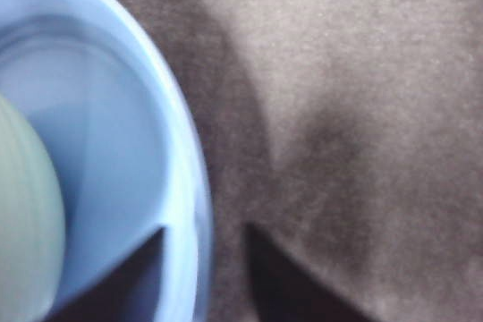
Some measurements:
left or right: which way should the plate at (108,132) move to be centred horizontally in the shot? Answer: Right.
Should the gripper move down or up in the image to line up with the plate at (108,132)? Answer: Up.
